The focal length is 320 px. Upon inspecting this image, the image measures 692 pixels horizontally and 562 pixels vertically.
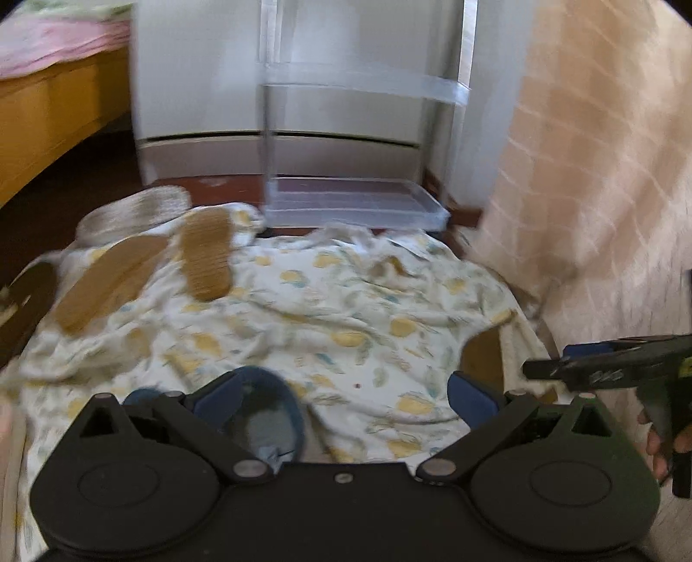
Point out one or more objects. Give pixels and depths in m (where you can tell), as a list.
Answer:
- white cloth [346, 303]: 0.454 m
- white cabinet [195, 108]: 0.583 m
- pale curtain [606, 173]: 0.332 m
- blue shoe [264, 411]
- woven beige shoe [139, 212]: 0.510 m
- clear plastic shoe rack [355, 199]

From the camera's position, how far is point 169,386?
1.038 ft

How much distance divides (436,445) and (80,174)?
1.16 metres

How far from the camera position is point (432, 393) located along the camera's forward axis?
0.37 m

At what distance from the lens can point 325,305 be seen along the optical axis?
456 millimetres

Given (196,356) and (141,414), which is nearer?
(141,414)

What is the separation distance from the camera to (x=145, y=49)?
44.9 centimetres

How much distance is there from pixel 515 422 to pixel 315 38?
72.5 cm

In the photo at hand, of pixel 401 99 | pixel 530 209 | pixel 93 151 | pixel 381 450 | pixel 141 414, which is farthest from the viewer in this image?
pixel 93 151

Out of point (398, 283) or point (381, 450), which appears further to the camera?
point (398, 283)

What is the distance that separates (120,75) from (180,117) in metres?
0.36

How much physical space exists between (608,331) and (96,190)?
42.83 inches

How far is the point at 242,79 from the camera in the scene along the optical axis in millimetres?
557

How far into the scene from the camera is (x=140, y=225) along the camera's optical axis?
1.643ft

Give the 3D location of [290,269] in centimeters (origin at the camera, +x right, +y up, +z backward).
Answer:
(-8.6, 3.6, -49.9)

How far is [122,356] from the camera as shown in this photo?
314 millimetres

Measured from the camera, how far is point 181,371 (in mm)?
329

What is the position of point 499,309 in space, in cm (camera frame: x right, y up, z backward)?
(24.3, -2.5, -47.1)
